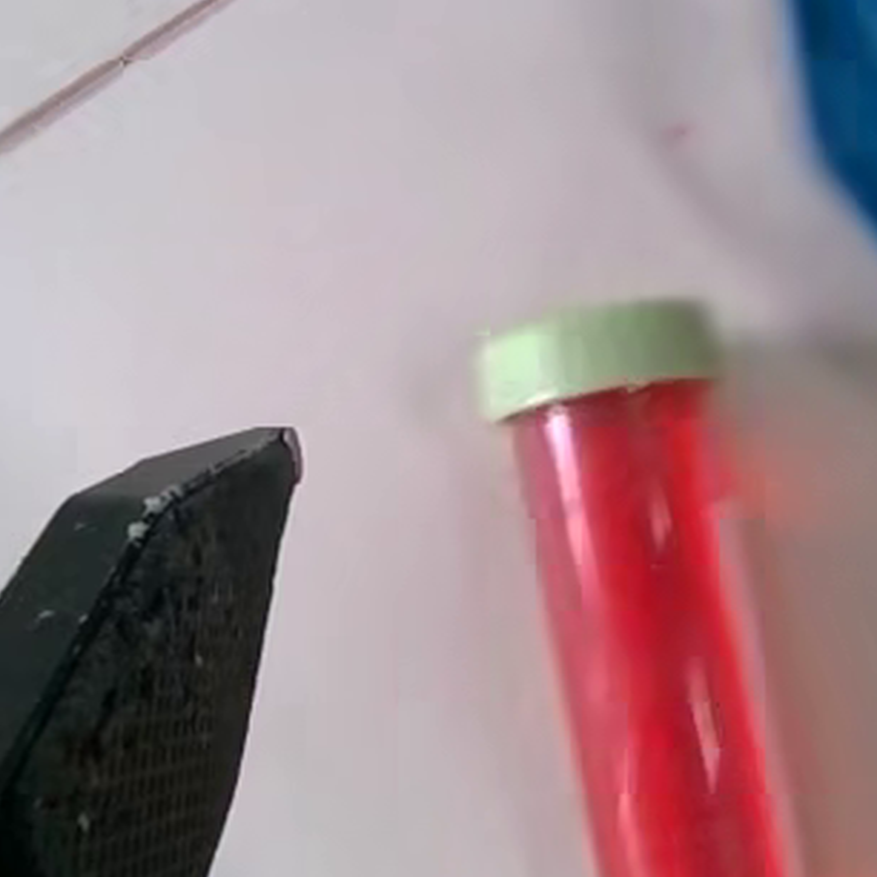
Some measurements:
1. To hold on to the pale green cap at (591, 351) for as long as possible while panning, which way should the camera go, left or right?
A. left B. right
B. right
2. Panning which way, left or right, would be sensible if you want the pale green cap at (591, 351) centred in the shot?
A. right B. left
A. right
